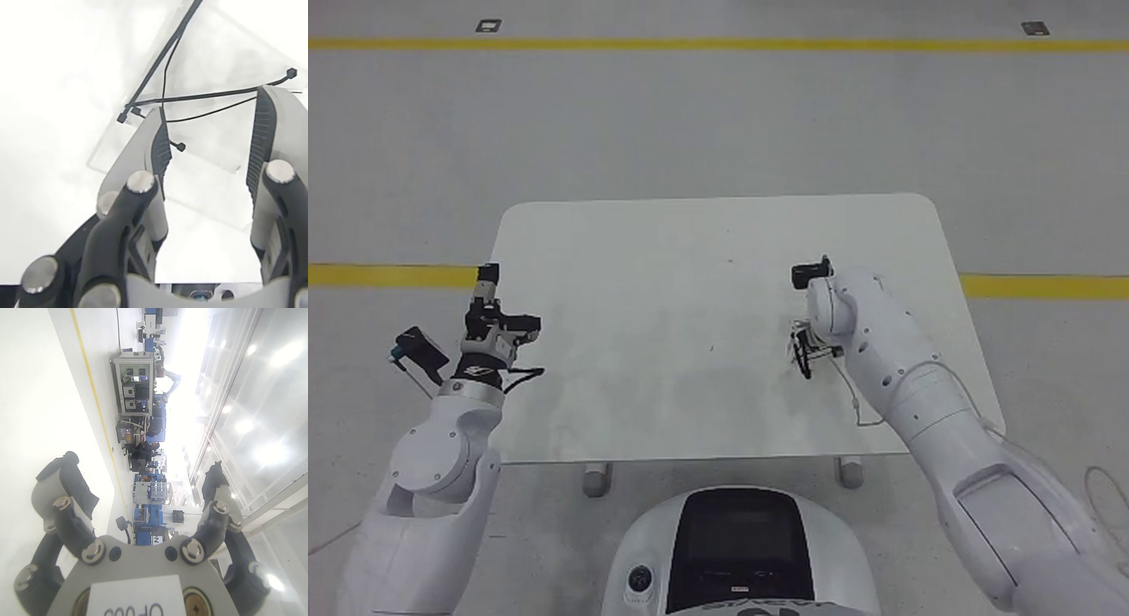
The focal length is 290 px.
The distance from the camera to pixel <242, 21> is 128 mm.
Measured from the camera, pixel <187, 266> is 256 mm away.
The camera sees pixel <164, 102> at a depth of 161 mm.
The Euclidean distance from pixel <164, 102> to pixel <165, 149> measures 54 mm.
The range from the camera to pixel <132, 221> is 83 mm.
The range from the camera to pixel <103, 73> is 157 mm.
